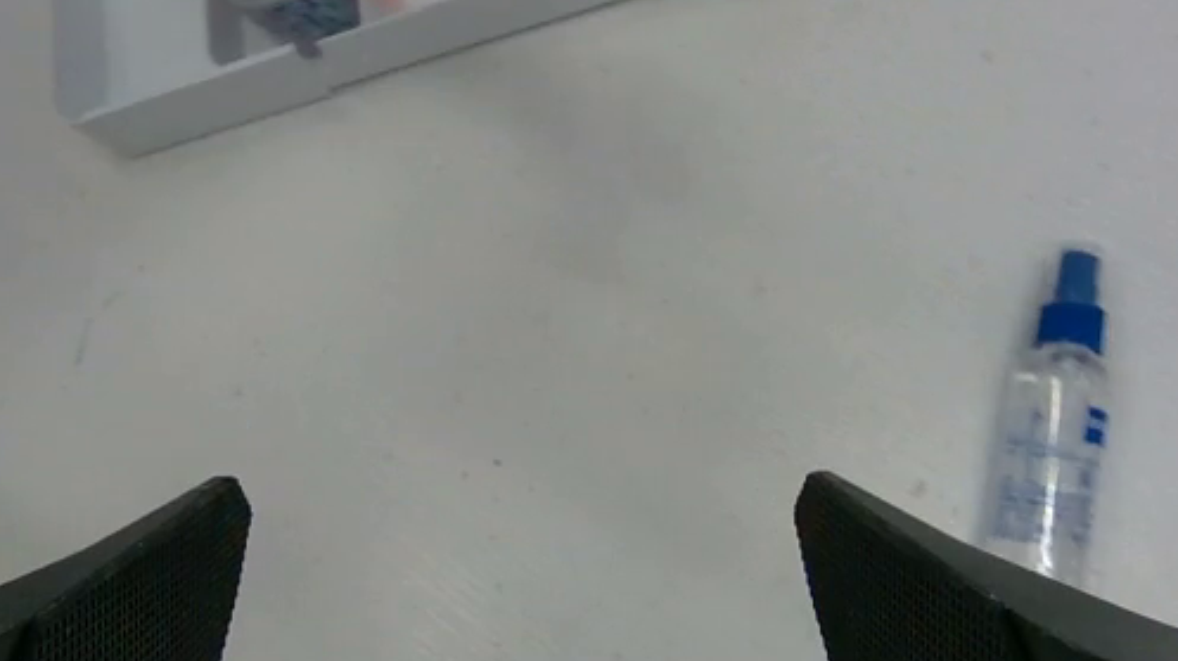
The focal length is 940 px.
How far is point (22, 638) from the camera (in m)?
0.09
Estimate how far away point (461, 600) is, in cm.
39.5
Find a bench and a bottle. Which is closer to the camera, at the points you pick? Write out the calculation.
Bench: pixel (536, 377), depth ≈ 41.0 cm
Bottle: pixel (1048, 430), depth ≈ 33.1 cm
Comparison: 33.1 < 41.0
Closer: bottle
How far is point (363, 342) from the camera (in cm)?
43.5
